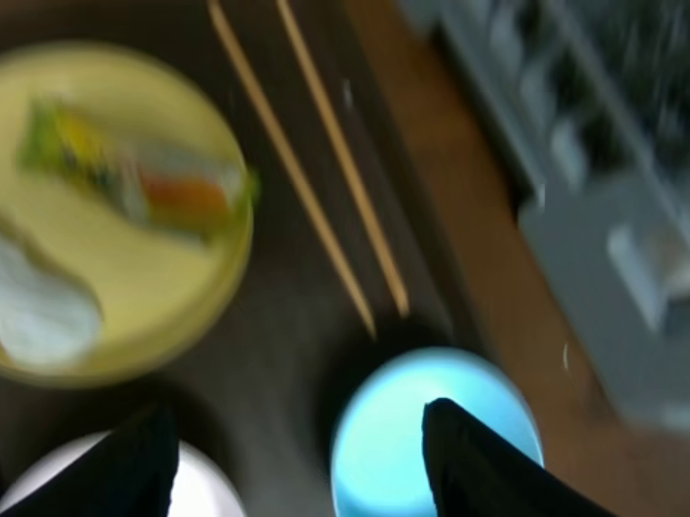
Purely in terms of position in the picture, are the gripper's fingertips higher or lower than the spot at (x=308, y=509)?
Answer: Higher
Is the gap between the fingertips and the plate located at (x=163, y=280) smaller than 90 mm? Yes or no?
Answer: No
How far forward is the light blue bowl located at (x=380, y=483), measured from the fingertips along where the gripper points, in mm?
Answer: 117 mm
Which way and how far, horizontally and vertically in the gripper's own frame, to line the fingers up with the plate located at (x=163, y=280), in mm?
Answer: Left by 76 mm, down by 59 mm
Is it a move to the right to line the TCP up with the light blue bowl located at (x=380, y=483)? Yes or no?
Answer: Yes
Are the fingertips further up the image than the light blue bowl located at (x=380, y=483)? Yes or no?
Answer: Yes
